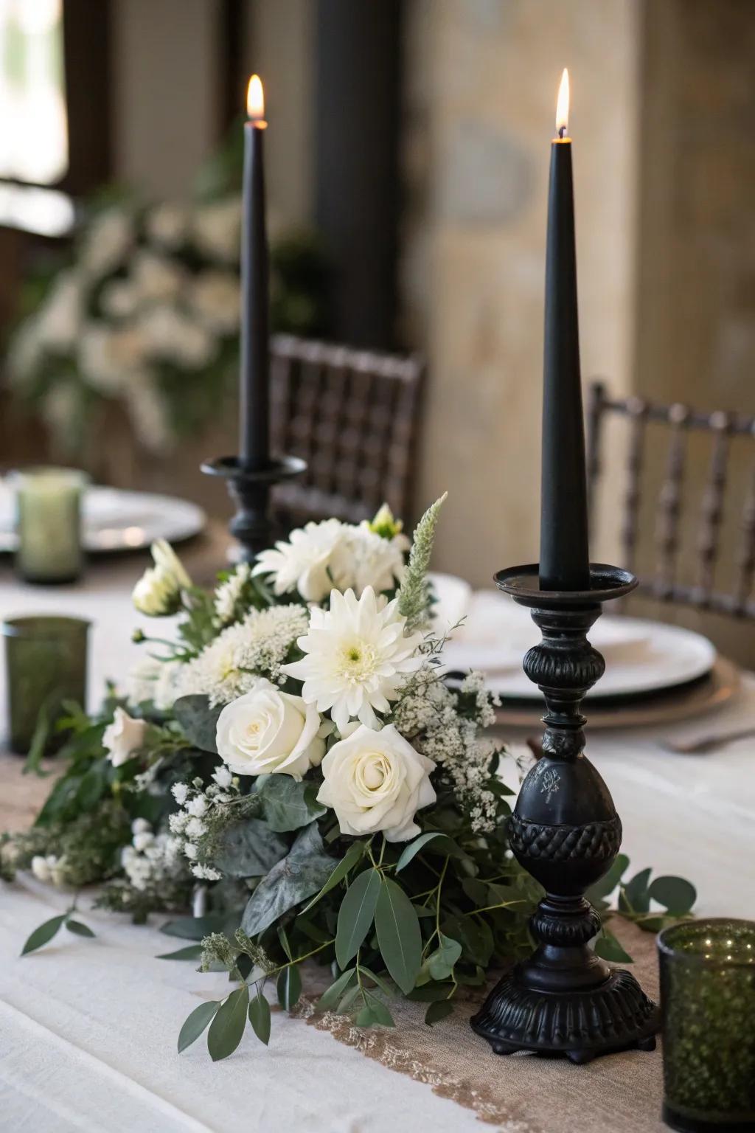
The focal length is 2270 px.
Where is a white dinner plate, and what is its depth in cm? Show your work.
Position in the image: (609, 633)
Edges: (450, 640), (713, 661)
Size in pixels = sqrt((713 - 450)^2 + (661 - 640)^2) = 264 px
Physical size ≈ 19.6 cm
Distance = focal length * physical size / size in pixels = 2270 * 19.6 / 264 = 168.5 cm
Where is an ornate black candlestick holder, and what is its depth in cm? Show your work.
Position in the image: (564, 849)
Edges: (564, 591), (567, 1056)
Size in pixels = sqrt((567 - 564)^2 + (1056 - 591)^2) = 465 px
Physical size ≈ 23.8 cm
Distance = focal length * physical size / size in pixels = 2270 * 23.8 / 465 = 116.2 cm
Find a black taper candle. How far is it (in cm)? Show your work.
Position in the image: (562, 395)
Edges: (562, 82), (562, 589)
Size in pixels = 589 - 82 = 507 px
Physical size ≈ 25.2 cm
Distance = focal length * physical size / size in pixels = 2270 * 25.2 / 507 = 112.8 cm
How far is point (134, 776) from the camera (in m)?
1.35
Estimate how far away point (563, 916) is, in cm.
116.8
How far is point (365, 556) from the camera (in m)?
1.35
